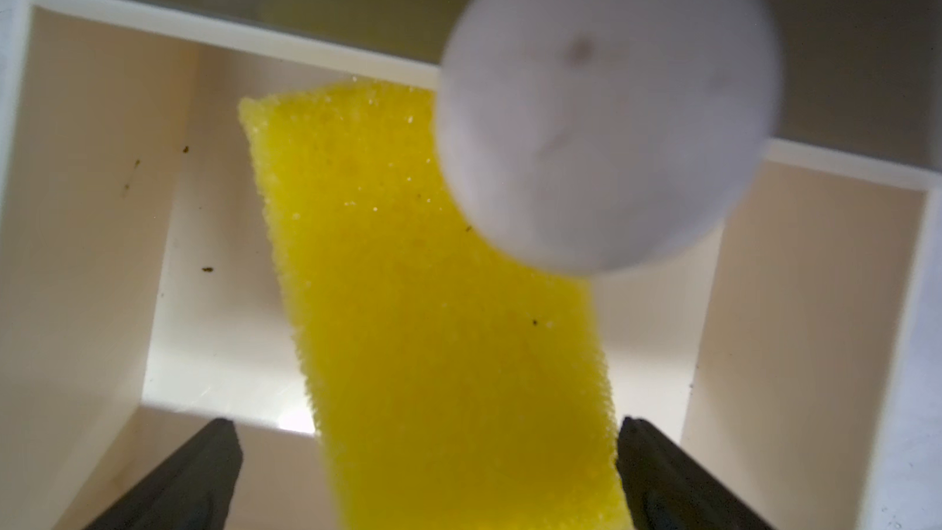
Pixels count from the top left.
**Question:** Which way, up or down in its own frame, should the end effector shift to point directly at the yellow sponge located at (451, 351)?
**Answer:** Up

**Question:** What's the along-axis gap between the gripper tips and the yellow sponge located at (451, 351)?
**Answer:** 0.6 cm

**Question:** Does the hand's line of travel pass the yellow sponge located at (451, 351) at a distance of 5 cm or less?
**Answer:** Yes

